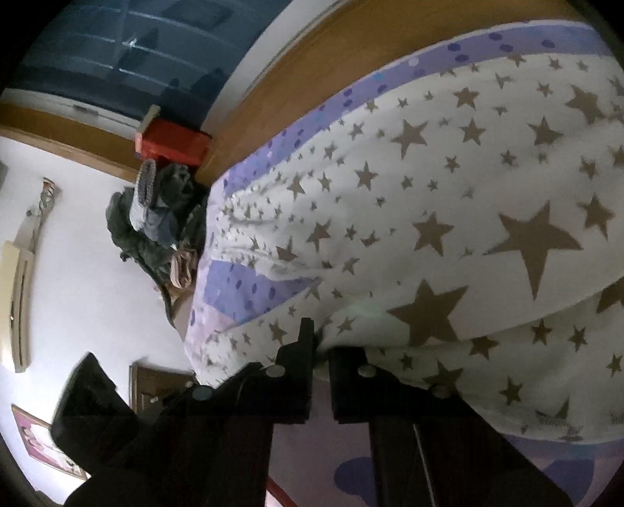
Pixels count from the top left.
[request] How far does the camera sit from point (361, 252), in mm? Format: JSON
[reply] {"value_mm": 159}
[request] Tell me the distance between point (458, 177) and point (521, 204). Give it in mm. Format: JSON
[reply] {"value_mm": 43}
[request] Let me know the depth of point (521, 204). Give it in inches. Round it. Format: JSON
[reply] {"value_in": 3}
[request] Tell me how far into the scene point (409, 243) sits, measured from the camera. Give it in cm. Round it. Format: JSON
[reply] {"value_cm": 13}
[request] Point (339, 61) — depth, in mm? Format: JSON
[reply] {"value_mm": 213}
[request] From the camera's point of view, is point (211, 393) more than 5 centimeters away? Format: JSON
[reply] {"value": true}
